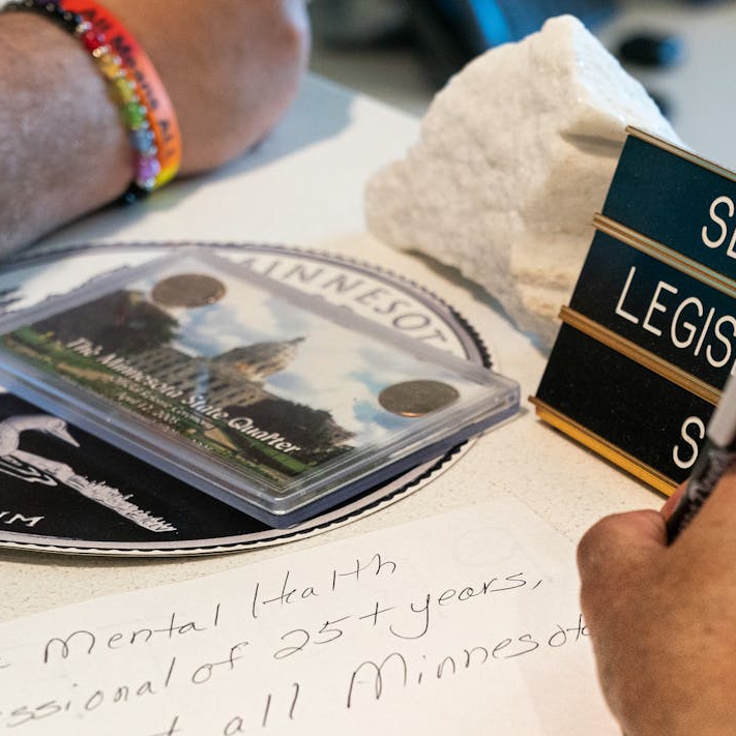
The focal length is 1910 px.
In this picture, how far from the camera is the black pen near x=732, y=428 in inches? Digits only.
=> 17.7
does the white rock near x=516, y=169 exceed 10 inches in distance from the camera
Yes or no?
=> Yes.
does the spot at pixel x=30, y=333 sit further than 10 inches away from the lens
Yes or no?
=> Yes.
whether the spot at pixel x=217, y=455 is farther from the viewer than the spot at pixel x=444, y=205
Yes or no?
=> No.
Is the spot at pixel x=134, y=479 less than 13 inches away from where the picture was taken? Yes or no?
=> No.
